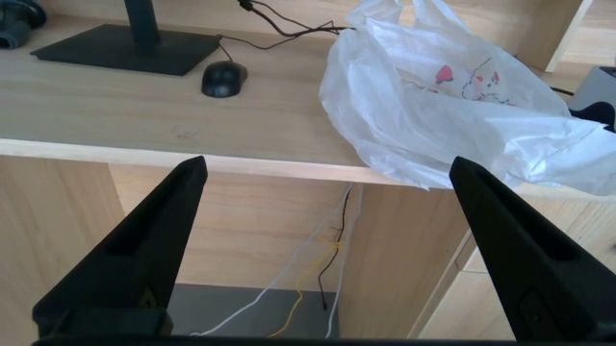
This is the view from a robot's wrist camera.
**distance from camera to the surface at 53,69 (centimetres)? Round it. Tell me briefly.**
The surface at 53,69 appears at a camera distance of 46 cm.

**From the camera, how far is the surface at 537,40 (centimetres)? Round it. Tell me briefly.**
The surface at 537,40 is at a depth of 68 cm.

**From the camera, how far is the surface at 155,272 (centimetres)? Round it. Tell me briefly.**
The surface at 155,272 appears at a camera distance of 9 cm.

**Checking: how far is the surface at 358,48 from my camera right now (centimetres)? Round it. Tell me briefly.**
Seen from the camera, the surface at 358,48 lies at a depth of 35 cm.

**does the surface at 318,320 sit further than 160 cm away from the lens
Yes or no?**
No

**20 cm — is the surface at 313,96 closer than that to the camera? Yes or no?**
No

